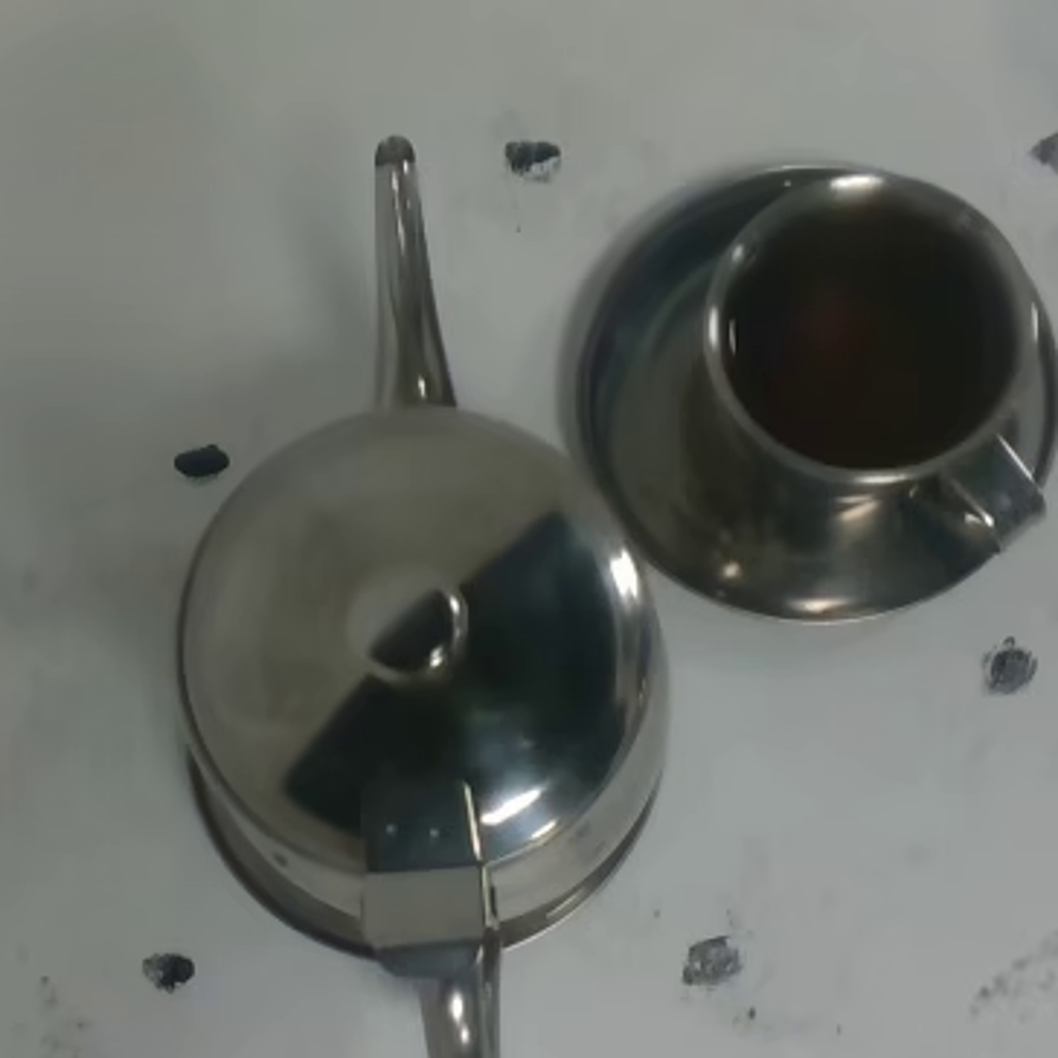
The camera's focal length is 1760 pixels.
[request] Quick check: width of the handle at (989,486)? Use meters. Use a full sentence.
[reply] The width of the handle at (989,486) is 0.014 m.
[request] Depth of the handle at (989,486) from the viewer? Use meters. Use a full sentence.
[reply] The estimated depth of the handle at (989,486) from the camera is 0.329 m.
